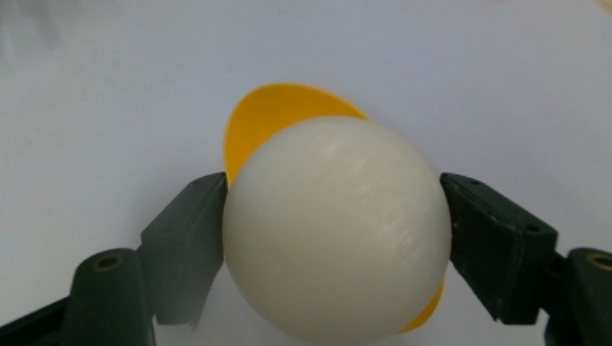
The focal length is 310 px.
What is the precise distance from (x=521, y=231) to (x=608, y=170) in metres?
0.18

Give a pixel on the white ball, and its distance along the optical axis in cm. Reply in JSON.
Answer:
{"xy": [335, 228], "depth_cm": 7.3}

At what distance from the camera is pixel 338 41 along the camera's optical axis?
24.4 centimetres

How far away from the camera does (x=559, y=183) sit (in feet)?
0.60

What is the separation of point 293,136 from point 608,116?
0.744ft

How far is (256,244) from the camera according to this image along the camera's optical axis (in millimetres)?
77

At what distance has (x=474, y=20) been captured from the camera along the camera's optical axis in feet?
0.79

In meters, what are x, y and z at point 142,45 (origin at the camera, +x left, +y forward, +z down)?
(0.137, 0.261, -0.107)

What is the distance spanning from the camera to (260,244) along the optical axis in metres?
0.08

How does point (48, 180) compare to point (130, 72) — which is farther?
point (130, 72)

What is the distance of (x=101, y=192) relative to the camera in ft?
0.68

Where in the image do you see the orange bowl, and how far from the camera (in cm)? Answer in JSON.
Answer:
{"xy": [279, 114], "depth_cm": 16.8}

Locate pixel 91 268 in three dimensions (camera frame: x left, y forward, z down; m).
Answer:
(0.043, 0.062, 0.019)

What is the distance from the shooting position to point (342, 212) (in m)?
0.07

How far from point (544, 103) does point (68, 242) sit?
32.0cm

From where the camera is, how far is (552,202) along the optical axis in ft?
0.59

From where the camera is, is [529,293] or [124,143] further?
[124,143]

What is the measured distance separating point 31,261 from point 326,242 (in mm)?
214

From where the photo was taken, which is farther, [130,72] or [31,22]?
[31,22]
